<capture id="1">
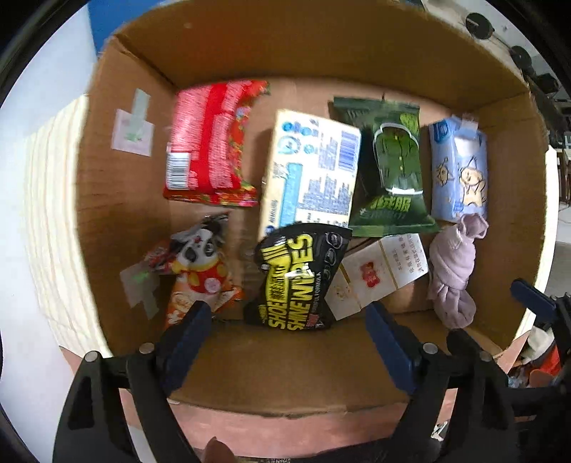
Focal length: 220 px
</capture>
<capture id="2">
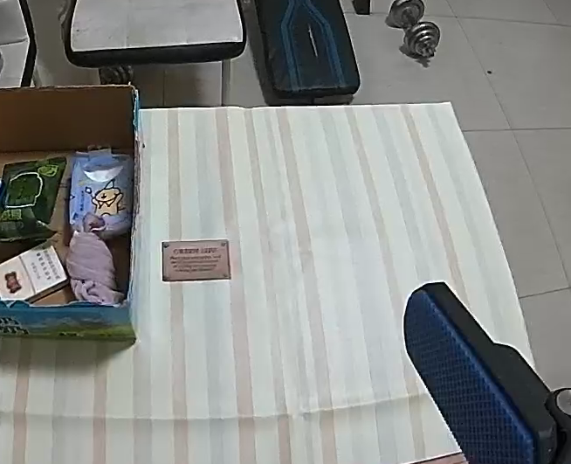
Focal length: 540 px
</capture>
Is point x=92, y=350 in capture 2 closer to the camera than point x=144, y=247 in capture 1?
No.
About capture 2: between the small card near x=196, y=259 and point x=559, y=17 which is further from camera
Point x=559, y=17.
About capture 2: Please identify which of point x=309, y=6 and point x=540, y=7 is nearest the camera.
Point x=309, y=6.
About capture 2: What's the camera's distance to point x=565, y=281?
1.463 m.
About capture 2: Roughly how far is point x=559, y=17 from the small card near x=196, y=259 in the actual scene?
2.243 m.
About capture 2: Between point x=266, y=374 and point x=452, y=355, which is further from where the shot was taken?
Point x=266, y=374.
